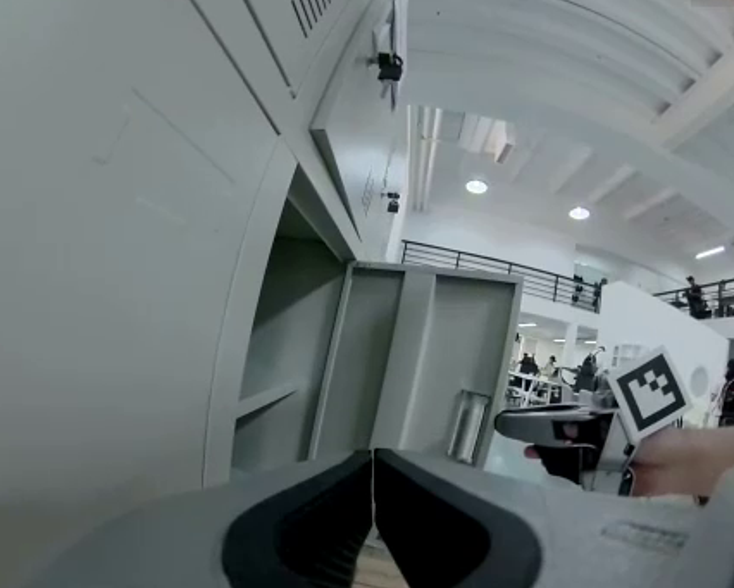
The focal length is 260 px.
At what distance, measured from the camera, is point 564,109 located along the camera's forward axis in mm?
1101

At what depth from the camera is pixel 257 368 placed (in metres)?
0.425

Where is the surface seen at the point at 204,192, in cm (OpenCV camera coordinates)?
(-7.3, -4.7, 10.4)

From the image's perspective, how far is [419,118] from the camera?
13.685 feet

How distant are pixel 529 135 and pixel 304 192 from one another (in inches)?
203.22

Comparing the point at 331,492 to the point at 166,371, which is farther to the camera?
the point at 166,371

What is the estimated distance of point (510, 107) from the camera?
3.916 ft

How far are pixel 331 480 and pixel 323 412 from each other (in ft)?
1.135

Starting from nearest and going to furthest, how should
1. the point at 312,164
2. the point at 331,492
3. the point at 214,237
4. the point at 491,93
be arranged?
the point at 331,492, the point at 214,237, the point at 312,164, the point at 491,93

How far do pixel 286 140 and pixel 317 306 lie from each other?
29.6 centimetres

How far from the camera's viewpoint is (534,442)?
0.689ft

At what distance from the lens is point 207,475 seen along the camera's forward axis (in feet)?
0.397

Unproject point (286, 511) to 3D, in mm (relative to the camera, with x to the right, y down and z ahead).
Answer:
(-21, 55, 52)

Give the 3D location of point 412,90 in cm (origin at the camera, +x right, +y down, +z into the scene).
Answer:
(25.2, -118.6, 131.2)

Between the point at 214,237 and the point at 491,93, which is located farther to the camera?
the point at 491,93

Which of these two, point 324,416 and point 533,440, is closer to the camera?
point 533,440

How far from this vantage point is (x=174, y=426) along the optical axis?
0.099 metres

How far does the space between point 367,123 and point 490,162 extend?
5.497 m

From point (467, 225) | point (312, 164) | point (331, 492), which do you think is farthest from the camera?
point (467, 225)

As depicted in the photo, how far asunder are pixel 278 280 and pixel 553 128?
67.56 inches

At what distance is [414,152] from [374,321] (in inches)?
215.70

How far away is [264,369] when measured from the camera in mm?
422

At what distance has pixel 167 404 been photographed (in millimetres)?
95
